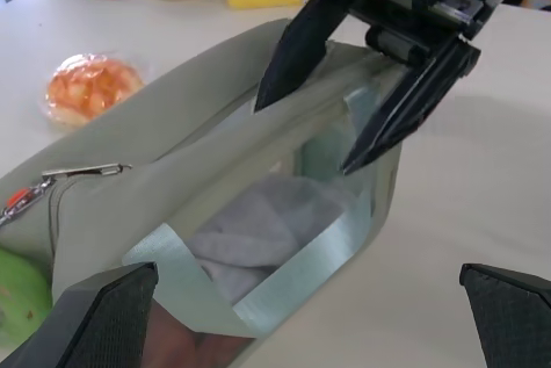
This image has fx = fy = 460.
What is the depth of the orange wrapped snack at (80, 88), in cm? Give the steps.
Physical size ≈ 8.7 cm
Endpoints: (48, 108), (124, 62)
Size in pixels = sqrt((124 - 48)^2 + (108 - 62)^2) = 89 px
Depth = focal length * physical size / size in pixels = 460 * 8.7 / 89 = 45.0 cm
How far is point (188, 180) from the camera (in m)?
0.180
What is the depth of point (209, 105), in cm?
23.6
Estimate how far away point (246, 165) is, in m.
0.193
